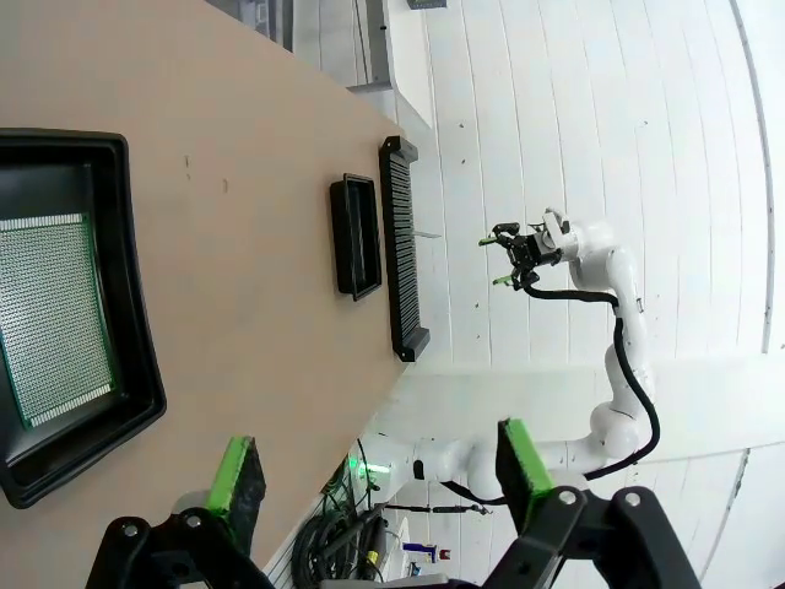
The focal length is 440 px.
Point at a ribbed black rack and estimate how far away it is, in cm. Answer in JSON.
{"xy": [396, 153], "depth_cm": 89.5}
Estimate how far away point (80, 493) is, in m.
0.215
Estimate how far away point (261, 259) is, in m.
0.454
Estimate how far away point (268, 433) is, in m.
0.453
